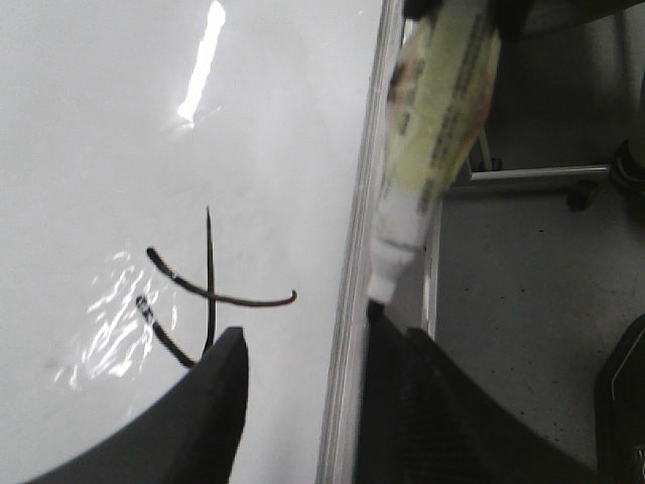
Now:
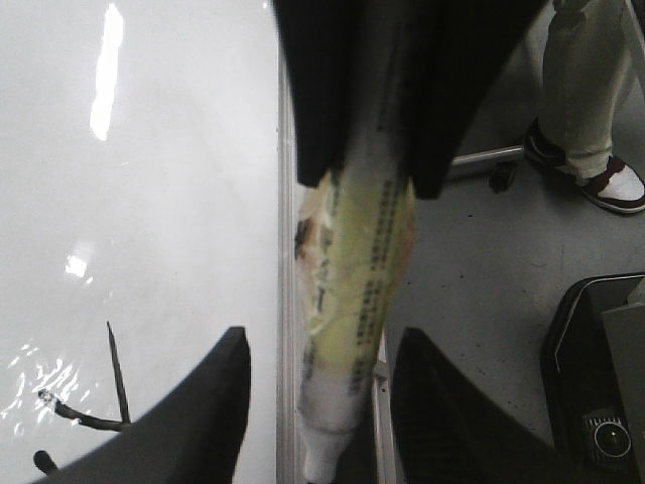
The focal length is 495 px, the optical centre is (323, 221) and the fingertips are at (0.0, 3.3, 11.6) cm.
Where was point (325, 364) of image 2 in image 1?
[400, 180]
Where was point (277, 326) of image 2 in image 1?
[345, 249]
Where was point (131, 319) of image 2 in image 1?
[226, 209]
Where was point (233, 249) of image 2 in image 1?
[316, 173]
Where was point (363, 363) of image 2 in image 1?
[432, 186]
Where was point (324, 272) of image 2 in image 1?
[411, 99]
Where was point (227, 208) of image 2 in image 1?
[316, 137]
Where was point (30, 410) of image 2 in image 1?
[137, 263]
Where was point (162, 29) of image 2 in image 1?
out of view
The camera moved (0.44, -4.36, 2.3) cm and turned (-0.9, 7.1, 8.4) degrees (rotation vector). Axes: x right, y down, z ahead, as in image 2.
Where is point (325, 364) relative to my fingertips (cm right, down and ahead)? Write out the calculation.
Match in image 1: (400, 180)
Lens distortion: small
Without the rotation = (400, 180) rotated by (0.9, -7.1, -8.4) degrees = (331, 166)
Shift in y = 166 - 364 = -198 px
Pixels from centre = 166 - 221 = -55 px
Depth = (focal length * move down - pixels from centre * move ahead) / shift = (495 * (-4.36) - (-55) * 2.3) / (-198) = (-2158.2 - (-126.5)) / (-198) = -2031.7 / (-198) = 10.3 cm
Right of the camera = (x - centre x) * depth / focal length = (325 - 323) * 10.3 / 495 = 0.0 cm
Down from the camera = (y - centre y) * depth / focal length = (364 - 221) * 10.3 / 495 = 3.0 cm
From the fingertips = (right, down, depth) - fingertips = (0.0, 3.0, 10.3) - (0.0, 3.3, 11.6) = (0.0, -0.3, -1.3) cm
Would the fingertips close on that exact spot? yes
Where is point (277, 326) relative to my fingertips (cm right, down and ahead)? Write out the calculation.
Match in image 1: (345, 249)
Lens distortion: small
Without the rotation = (345, 249) rotated by (0.9, -7.1, -8.4) degrees = (287, 242)
Shift in y = 242 - 326 = -84 px
Pixels from centre = 242 - 221 = 21 px
Depth = (focal length * move down - pixels from centre * move ahead) / shift = (495 * (-4.36) - 21 * 2.3) / (-84) = (-2158.2 - 48.3) / (-84) = -2206.5 / (-84) = 26.3 cm
Right of the camera = (x - centre x) * depth / focal length = (277 - 323) * 26.3 / 495 = -2.4 cm
Down from the camera = (y - centre y) * depth / focal length = (326 - 221) * 26.3 / 495 = 5.6 cm
From the fingertips = (right, down, depth) - fingertips = (-2.4, 5.6, 26.3) - (0.0, 3.3, 11.6) = (-2.4, 2.3, 14.7) cm
Would the fingertips close on that exact spot? no
